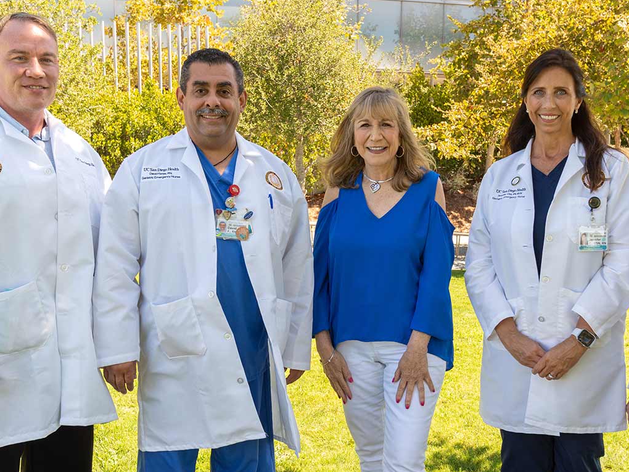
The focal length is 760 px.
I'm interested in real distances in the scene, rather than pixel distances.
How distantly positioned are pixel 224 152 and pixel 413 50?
2933cm

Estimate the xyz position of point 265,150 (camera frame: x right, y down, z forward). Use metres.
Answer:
(-0.24, -0.43, 3.86)

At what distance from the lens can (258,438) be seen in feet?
12.2

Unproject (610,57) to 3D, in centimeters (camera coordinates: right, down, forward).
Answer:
(598, -360, 1540)

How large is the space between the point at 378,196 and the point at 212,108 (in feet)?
2.87

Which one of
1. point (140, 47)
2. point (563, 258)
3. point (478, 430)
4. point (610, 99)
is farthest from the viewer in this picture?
point (140, 47)

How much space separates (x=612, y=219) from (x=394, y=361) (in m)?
1.16

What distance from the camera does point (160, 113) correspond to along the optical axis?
20.7 meters

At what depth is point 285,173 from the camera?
12.7 feet

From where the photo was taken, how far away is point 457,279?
45.7 ft

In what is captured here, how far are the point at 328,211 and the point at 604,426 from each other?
1615mm

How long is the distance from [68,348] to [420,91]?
76.7 ft

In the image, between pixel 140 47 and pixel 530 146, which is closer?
pixel 530 146

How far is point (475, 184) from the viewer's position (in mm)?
26714

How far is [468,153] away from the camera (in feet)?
63.3

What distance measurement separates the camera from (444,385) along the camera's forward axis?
23.8 feet

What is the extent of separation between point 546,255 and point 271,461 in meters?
1.72

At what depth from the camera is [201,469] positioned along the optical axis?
17.4ft

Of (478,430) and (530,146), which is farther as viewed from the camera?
(478,430)

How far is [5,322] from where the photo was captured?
3258 millimetres

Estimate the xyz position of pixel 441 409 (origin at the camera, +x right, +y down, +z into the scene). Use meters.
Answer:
(1.12, 1.53, 6.57)

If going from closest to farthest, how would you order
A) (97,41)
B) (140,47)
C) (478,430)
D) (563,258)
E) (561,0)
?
(563,258)
(478,430)
(561,0)
(140,47)
(97,41)

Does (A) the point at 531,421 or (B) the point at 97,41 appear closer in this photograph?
(A) the point at 531,421
